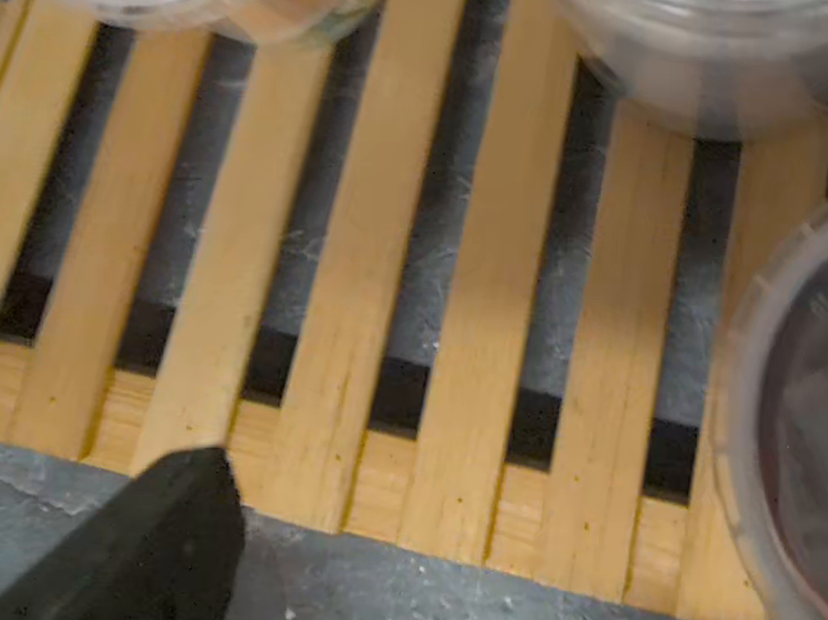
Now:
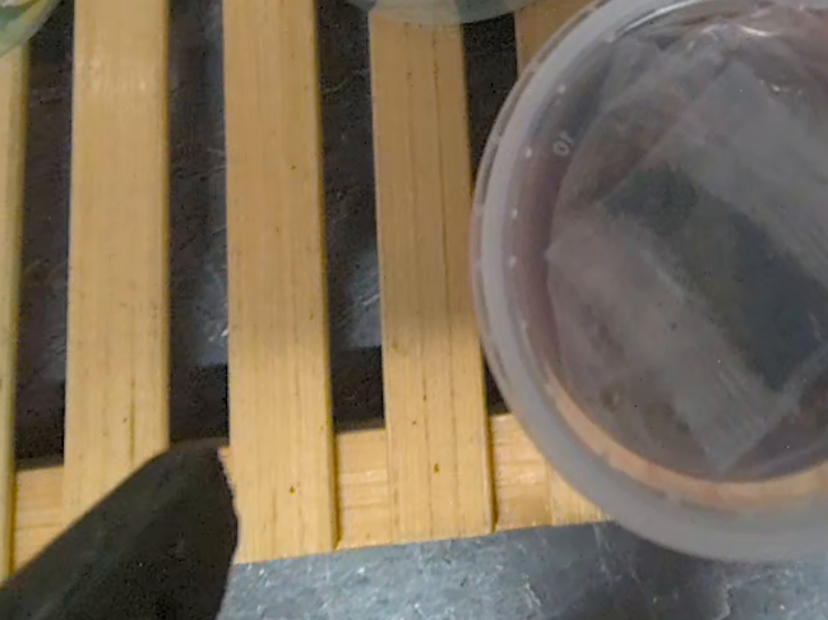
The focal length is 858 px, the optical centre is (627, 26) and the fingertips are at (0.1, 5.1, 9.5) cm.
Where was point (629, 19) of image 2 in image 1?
out of view
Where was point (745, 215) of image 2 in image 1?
out of view
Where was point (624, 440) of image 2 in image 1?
[811, 579]
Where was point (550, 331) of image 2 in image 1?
[770, 460]
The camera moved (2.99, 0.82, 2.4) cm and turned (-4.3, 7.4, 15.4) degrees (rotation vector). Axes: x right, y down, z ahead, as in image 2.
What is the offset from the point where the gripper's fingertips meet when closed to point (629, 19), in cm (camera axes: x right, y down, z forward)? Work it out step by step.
Same point in image 1: out of view, so can't triangulate
Depth ≈ 11.2 cm
Right of the camera = (x − centre x) × depth / focal length = (629 − 627) × 11.2 / 858 = 0.0 cm
Down from the camera = (y − centre y) × depth / focal length = (19 − 26) × 11.2 / 858 = -0.1 cm
From the fingertips = (right, down, depth) − fingertips = (0.0, -0.1, 11.2) − (0.1, 5.1, 9.5) = (-0.1, -5.2, 1.7) cm
Between the fingers? no
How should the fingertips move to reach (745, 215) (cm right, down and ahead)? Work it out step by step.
Same point in image 1: out of view, so can't triangulate
Depth ≈ 11.2 cm
Right of the camera ≈ 1.5 cm
Down from the camera ≈ 2.3 cm
From the fingertips = (right, down, depth) − fingertips = (1.5, 2.3, 11.2) − (0.1, 5.1, 9.5) = (1.4, -2.8, 1.7) cm
Between the fingers? no
